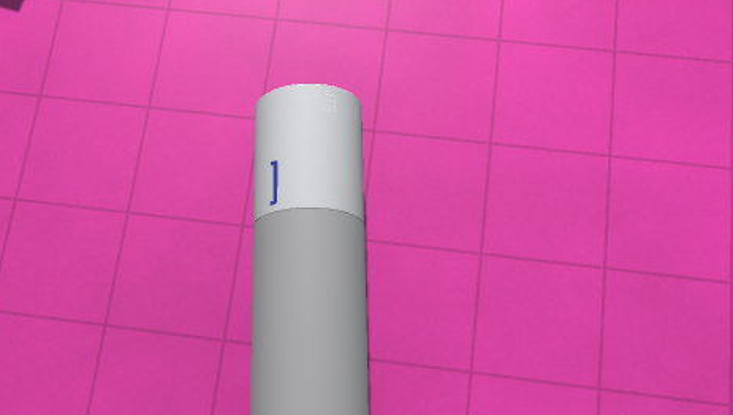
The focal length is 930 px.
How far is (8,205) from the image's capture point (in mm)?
186

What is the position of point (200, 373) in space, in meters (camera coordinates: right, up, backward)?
(-0.032, -0.032, -0.176)

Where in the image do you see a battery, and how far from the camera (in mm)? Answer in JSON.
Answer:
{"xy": [309, 285], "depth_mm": 161}

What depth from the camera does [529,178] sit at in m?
0.19

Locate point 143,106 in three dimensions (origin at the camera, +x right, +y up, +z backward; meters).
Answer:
(-0.047, 0.021, -0.195)

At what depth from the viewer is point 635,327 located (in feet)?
0.60

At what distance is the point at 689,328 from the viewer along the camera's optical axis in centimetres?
18.2

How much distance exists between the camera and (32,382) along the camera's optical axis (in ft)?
0.57

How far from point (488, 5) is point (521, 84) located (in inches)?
0.78

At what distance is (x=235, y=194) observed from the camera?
0.620 ft

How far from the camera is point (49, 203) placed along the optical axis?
18.7cm

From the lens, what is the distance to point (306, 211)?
166 mm
